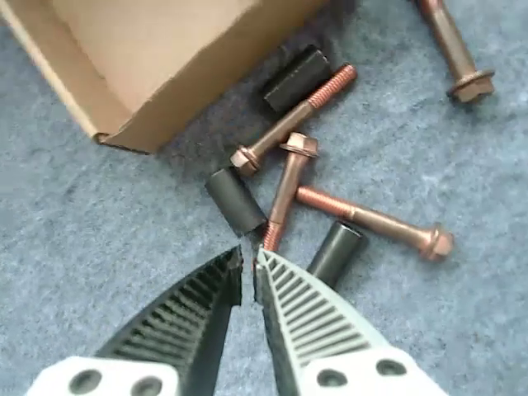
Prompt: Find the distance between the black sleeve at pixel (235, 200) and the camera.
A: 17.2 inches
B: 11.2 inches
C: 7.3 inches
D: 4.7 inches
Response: C: 7.3 inches

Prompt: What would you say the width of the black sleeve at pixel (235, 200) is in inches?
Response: 0.7 inches

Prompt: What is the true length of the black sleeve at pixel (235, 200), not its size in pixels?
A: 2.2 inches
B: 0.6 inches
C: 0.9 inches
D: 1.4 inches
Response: D: 1.4 inches

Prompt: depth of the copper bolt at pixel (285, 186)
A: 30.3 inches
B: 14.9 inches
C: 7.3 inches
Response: C: 7.3 inches

